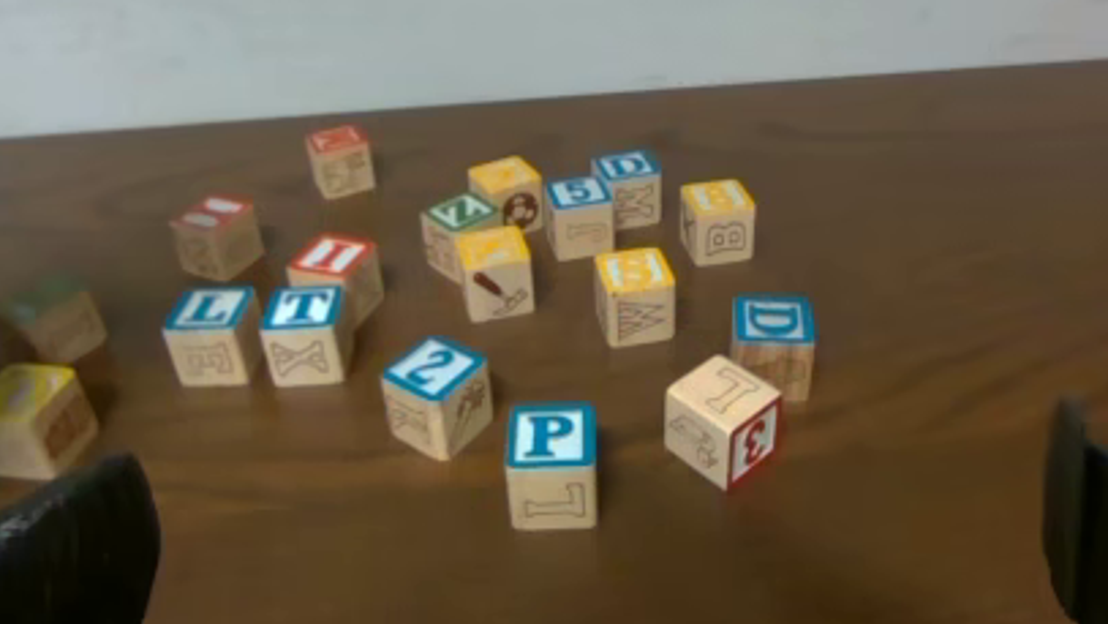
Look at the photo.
<question>To pick up the pale wooden cube located at (551,434), how wide is it across? I need it in inches. Return JSON.</question>
<answer>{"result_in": 1.1}</answer>
<question>Quick question, how long is the pale wooden cube located at (551,434)? I need it in inches. Return JSON.</question>
<answer>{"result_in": 1.6}</answer>
